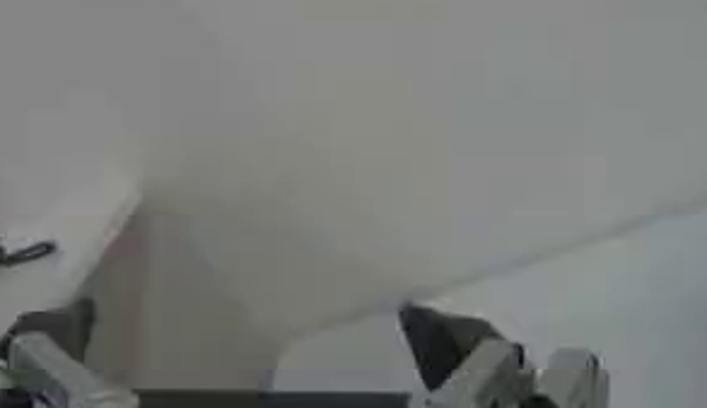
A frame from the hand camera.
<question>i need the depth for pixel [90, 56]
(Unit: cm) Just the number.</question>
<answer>71.6</answer>
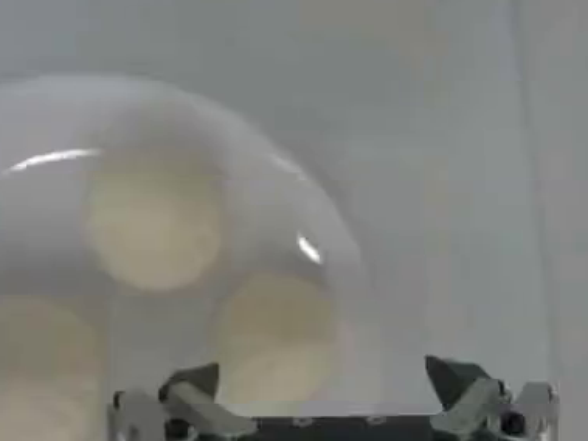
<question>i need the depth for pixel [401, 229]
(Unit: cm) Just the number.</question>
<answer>39.5</answer>
